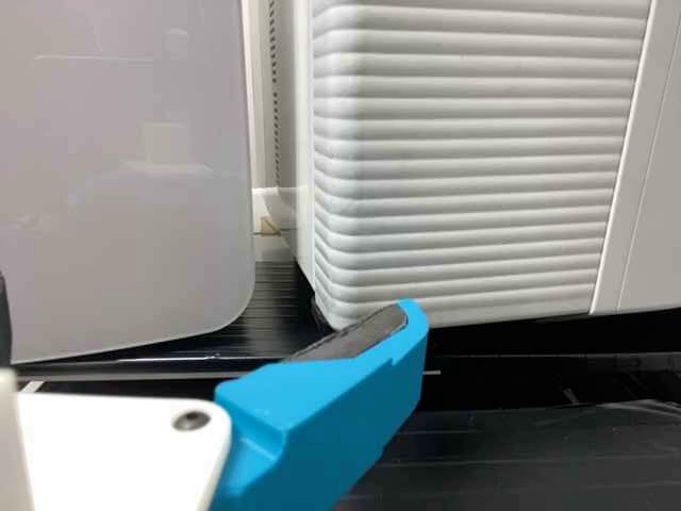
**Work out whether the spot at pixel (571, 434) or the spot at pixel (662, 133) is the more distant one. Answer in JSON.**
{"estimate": "spot at pixel (571, 434)"}

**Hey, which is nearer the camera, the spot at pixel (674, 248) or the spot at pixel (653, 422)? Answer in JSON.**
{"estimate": "spot at pixel (674, 248)"}

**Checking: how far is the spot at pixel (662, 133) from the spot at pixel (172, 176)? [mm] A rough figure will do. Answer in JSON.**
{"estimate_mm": 215}

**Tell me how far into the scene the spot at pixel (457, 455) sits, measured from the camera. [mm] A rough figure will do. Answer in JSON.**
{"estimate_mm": 249}

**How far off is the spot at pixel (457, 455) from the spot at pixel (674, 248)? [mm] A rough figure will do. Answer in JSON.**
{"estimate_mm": 146}

